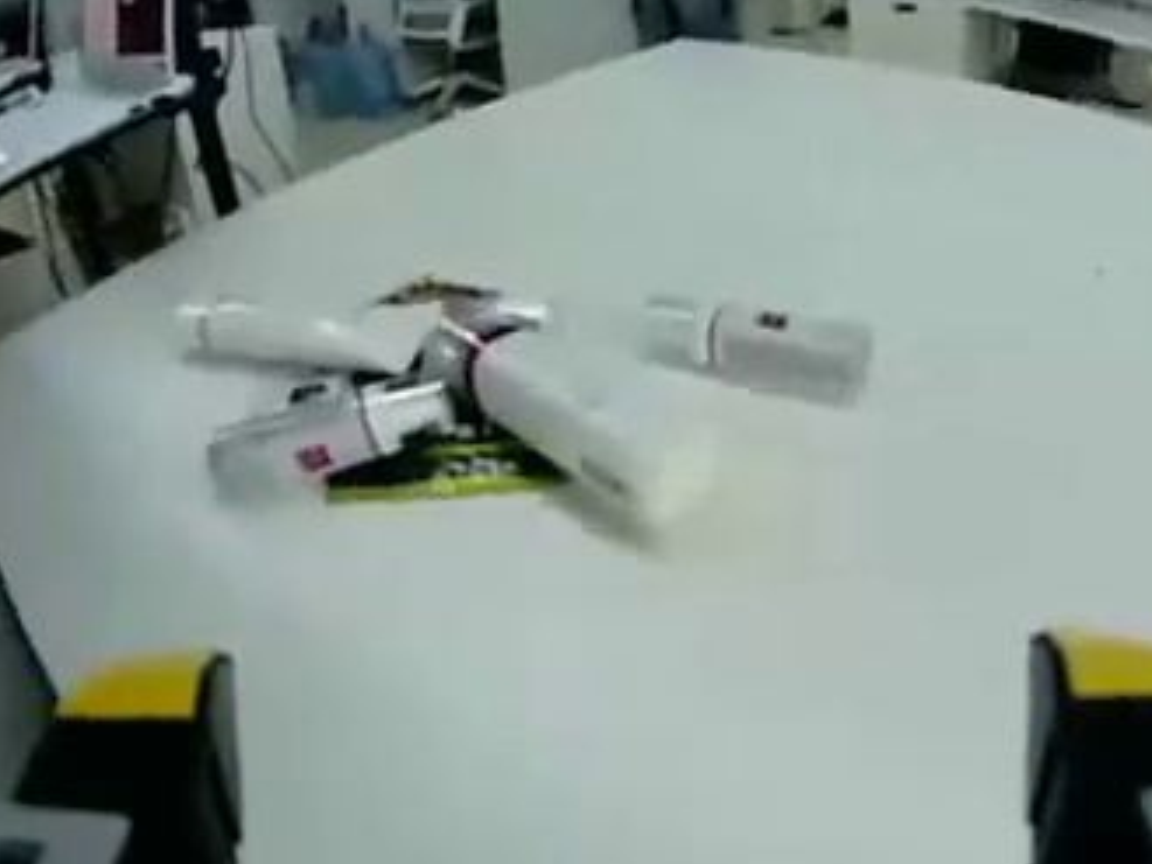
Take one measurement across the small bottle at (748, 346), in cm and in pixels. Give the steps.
Physical span ≈ 12.0 cm
Edges: (646, 330), (868, 366)
Apparent span = √((868 − 646)² + (366 − 330)²) = 225 px
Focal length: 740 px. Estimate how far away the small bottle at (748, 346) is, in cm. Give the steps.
Distance from the camera = focal length × physical span ÷ apparent span = 740 × 12.0 ÷ 225 = 39.5 cm
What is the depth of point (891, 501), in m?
0.30
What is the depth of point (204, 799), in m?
0.07
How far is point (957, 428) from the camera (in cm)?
33.9
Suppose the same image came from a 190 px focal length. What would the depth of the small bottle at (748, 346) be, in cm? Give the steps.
Distance from the camera = focal length × physical span ÷ apparent span = 190 × 12.0 ÷ 225 = 10.1 cm
